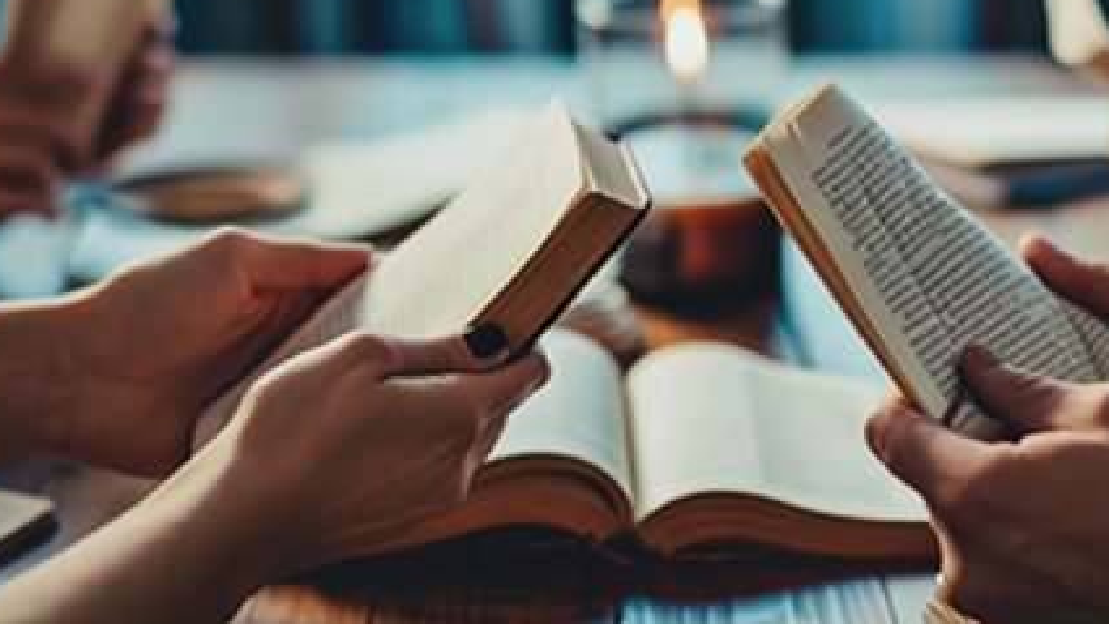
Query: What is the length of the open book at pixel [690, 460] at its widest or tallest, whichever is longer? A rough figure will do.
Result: 10 inches end to end.
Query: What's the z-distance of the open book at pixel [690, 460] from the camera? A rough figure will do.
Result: It's roughly 32 inches from the lens.
